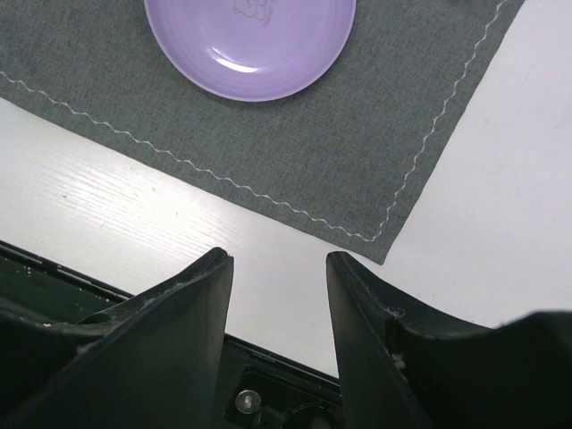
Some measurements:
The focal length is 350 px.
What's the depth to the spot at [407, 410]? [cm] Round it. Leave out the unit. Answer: 6
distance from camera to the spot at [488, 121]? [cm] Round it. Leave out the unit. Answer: 39
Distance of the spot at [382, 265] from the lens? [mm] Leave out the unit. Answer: 396
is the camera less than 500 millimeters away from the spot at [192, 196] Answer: yep
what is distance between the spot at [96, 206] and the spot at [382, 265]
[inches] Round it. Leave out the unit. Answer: 12
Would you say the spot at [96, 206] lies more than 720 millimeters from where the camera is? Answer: nope
